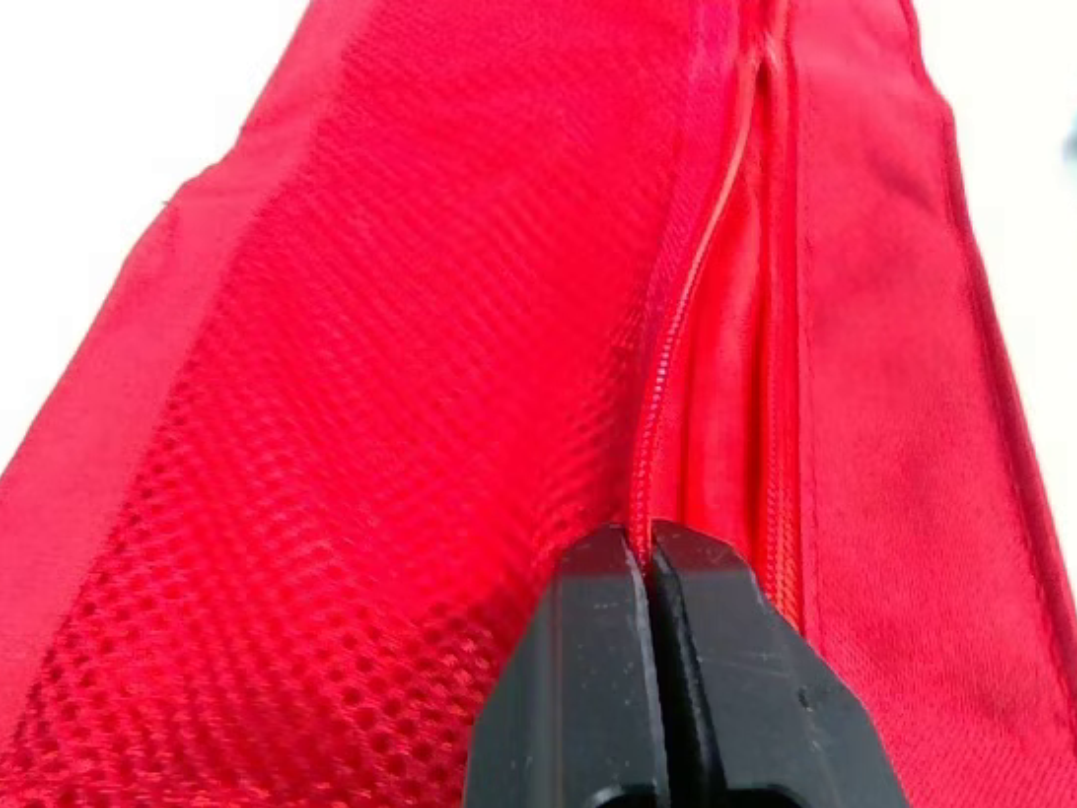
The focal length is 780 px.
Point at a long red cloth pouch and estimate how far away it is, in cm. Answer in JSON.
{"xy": [288, 454], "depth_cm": 12.0}
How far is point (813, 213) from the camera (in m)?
0.143
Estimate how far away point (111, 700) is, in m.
0.102
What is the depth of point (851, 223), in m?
0.145
